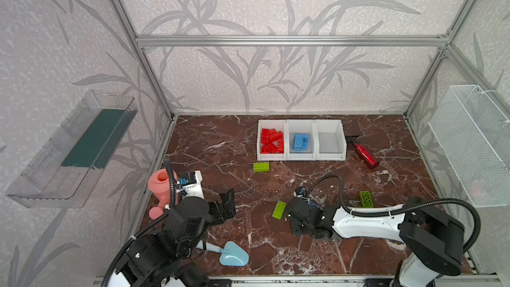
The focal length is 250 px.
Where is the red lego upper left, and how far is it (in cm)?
(273, 143), 109.3 cm
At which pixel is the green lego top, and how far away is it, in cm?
(258, 167), 101.8 cm
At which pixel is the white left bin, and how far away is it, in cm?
(277, 124), 110.6 cm
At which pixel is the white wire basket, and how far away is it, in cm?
(482, 160), 80.9 cm
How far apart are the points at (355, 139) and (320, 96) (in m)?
0.265
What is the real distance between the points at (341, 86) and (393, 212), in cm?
76.4
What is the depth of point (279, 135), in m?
1.107
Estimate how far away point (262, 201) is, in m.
0.943
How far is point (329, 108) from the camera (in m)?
1.260
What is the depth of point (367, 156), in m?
1.038
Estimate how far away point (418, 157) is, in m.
1.082
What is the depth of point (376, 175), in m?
1.020
